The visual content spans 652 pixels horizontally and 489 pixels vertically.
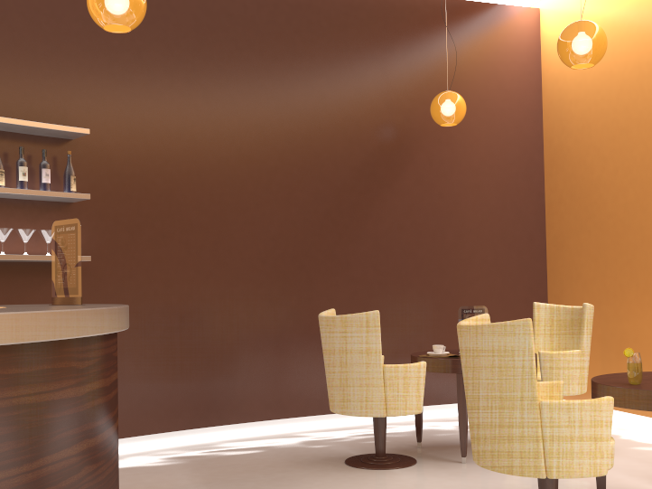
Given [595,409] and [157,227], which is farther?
[157,227]

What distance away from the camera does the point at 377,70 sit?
7.10 metres

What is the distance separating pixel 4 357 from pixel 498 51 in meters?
6.10

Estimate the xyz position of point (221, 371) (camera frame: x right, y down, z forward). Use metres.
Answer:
(-0.82, 1.00, 6.27)

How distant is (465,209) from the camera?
24.1 feet

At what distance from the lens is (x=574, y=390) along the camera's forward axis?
5794mm

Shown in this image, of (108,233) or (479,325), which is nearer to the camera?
(479,325)

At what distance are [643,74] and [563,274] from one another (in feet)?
6.27

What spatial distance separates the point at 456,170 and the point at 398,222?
0.77 metres

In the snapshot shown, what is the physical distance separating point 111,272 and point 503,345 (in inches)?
132

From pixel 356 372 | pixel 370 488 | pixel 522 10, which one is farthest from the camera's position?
pixel 522 10

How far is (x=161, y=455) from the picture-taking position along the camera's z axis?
5642mm

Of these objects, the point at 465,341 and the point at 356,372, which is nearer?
the point at 465,341

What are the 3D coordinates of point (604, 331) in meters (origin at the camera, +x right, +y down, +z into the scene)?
(2.37, 0.74, 6.79)

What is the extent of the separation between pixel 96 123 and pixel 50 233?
94 centimetres

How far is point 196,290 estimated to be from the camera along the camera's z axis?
6194mm

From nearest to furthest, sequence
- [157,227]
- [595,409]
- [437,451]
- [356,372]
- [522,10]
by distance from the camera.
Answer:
[595,409], [356,372], [437,451], [157,227], [522,10]

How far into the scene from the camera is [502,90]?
24.8 feet

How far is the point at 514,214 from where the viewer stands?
24.7 ft

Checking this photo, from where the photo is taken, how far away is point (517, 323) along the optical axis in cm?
331

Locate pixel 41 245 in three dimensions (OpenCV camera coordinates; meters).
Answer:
(-1.94, 0.01, 5.46)

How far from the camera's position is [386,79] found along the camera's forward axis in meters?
7.13

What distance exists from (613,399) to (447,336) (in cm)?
386
